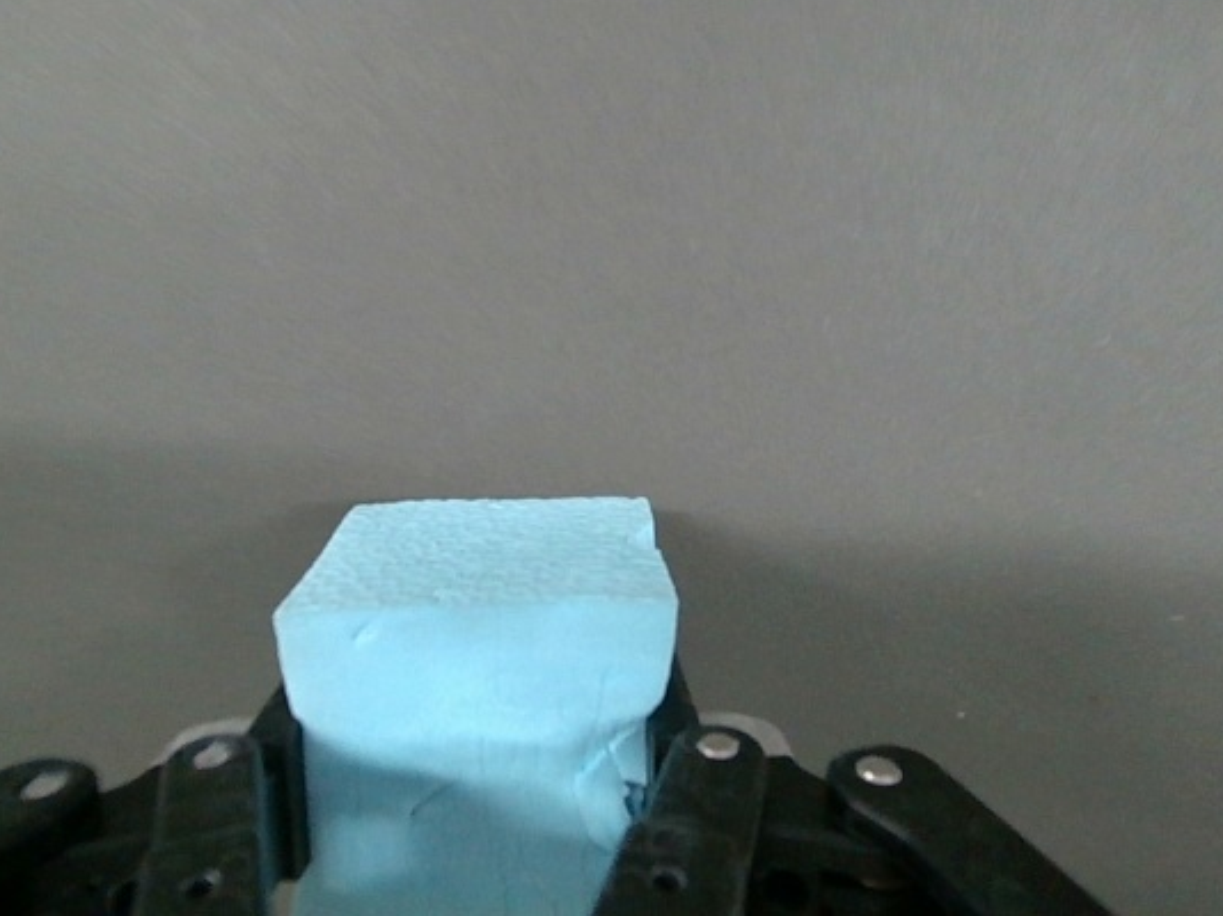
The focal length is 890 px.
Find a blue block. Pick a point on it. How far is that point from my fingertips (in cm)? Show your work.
Where the fingertips would meet: at (494, 711), depth: about 16.4 cm
Blue block: at (479, 646), depth: about 12.9 cm
Ahead = object depth - fingertip depth = 12.9 - 16.4 = -3.5 cm
Right of the fingertips: about 0.0 cm
Down from the fingertips: about -2.3 cm
Distance = sqrt(ahead^2 + right^2 + down^2) = sqrt((-3.5)^2 + 0.0^2 + (-2.3)^2) = 4.2 cm
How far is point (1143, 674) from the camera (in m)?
0.206
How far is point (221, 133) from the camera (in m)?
0.198
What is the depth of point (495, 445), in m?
0.203
